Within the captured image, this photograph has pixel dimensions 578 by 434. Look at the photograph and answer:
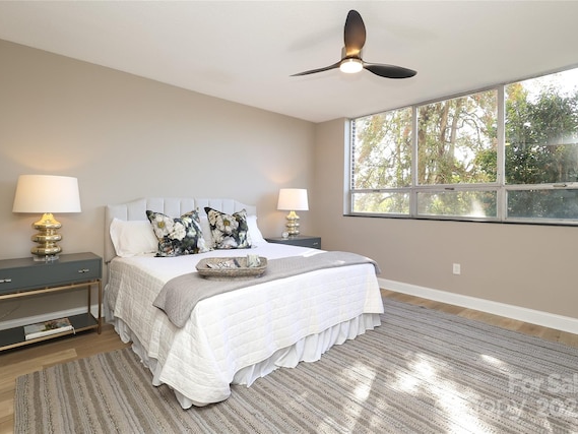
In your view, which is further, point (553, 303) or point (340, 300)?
point (553, 303)

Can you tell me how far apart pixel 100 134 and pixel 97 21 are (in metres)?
1.08

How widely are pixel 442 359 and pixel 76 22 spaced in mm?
3691

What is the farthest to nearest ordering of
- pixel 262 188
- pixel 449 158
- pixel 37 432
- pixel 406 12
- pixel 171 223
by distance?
pixel 262 188 → pixel 449 158 → pixel 171 223 → pixel 406 12 → pixel 37 432

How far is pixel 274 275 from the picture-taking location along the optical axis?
83.9 inches

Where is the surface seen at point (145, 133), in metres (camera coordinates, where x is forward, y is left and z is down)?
(3.34, 1.53, -0.89)

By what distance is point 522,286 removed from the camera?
10.3ft

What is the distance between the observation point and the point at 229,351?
5.94ft

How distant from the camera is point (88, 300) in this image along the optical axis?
9.81 ft

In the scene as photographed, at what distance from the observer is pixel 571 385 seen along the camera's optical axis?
202 centimetres

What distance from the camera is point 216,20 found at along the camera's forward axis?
2.25 meters

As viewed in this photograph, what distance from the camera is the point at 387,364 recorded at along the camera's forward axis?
2.25 m

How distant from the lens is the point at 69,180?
101 inches

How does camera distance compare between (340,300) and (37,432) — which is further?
(340,300)

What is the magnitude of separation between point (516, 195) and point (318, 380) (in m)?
2.81

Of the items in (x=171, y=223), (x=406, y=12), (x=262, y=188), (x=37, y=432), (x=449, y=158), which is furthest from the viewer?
(x=262, y=188)

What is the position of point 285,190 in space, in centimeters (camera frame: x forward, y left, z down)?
(429, 4, -36)

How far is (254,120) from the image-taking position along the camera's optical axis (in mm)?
4296

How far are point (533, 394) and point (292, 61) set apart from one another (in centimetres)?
306

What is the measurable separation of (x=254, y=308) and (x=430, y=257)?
269 centimetres

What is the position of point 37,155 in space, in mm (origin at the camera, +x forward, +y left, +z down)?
(2750, 2217, -546)

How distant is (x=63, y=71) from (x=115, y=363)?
8.47 feet

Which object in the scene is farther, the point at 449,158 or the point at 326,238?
the point at 326,238
